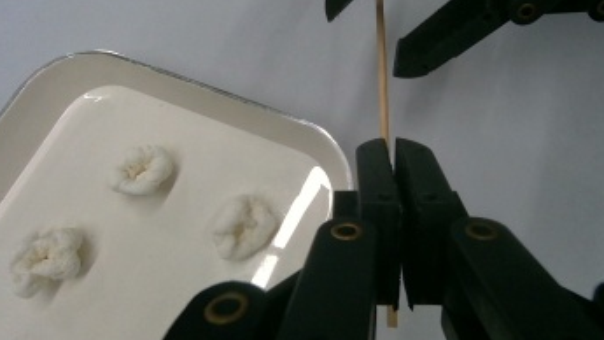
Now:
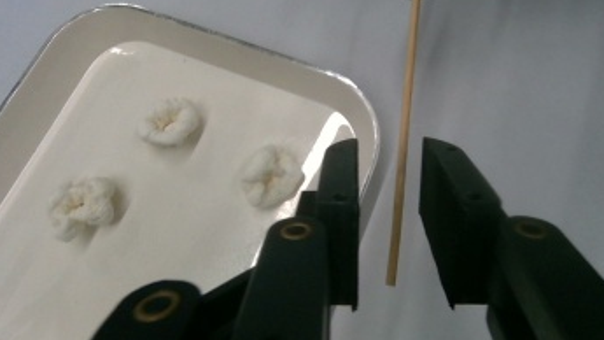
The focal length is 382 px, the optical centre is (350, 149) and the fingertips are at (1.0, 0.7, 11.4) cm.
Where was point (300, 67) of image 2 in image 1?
[274, 116]
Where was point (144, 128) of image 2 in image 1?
[115, 177]
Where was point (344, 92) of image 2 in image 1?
[317, 140]
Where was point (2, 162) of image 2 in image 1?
out of view
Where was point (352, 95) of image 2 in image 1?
[326, 144]
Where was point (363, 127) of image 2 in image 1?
[337, 175]
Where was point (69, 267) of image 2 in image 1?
[29, 325]
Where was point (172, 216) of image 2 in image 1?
[140, 269]
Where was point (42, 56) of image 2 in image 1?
[13, 104]
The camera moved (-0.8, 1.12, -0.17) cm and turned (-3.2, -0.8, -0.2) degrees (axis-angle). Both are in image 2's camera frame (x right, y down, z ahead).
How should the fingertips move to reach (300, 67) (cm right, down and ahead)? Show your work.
Match in image 1: (274, 116)
Lens distortion: small
Corrected for the turn = (274, 116) rotated by (3.2, 0.8, 0.2) degrees = (279, 94)
Shift in y = 94 − 67 = 27 px
Pixels from centre = 94 − 149 = -55 px
Depth = (focal length × move down − pixels from centre × move ahead) ÷ shift = (382 × 1.12 − (-55) × (-0.17)) ÷ 27 = (427.84 − 9.35) ÷ 27 = 418.49 ÷ 27 = 15.5 cm
Right of the camera = (x − centre x) × depth ÷ focal length = (300 − 350) × 15.5 ÷ 382 = -2.0 cm
Down from the camera = (y − centre y) × depth ÷ focal length = (67 − 149) × 15.5 ÷ 382 = -3.3 cm
Offset = (right, down, depth) − fingertips = (-2.0, -3.3, 15.5) − (1.0, 0.7, 11.4) = (-3.0, -4.0, 4.1) cm
Is that point where the fingertips would close? no
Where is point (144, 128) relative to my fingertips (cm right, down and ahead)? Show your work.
Match in image 1: (115, 177)
Lens distortion: small
Corrected for the turn = (115, 177) rotated by (3.2, 0.8, 0.2) degrees = (123, 155)
Shift in y = 155 − 128 = 27 px
Pixels from centre = 155 − 149 = 6 px
Depth = (focal length × move down − pixels from centre × move ahead) ÷ shift = (382 × 1.12 − 6 × (-0.17)) ÷ 27 = (427.84 − (-1.02)) ÷ 27 = 428.86 ÷ 27 = 15.9 cm
Right of the camera = (x − centre x) × depth ÷ focal length = (144 − 350) × 15.9 ÷ 382 = -8.6 cm
Down from the camera = (y − centre y) × depth ÷ focal length = (128 − 149) × 15.9 ÷ 382 = -0.9 cm
Offset = (right, down, depth) − fingertips = (-8.6, -0.9, 15.9) − (1.0, 0.7, 11.4) = (-9.6, -1.6, 4.5) cm
Is that point where the fingertips would close? no
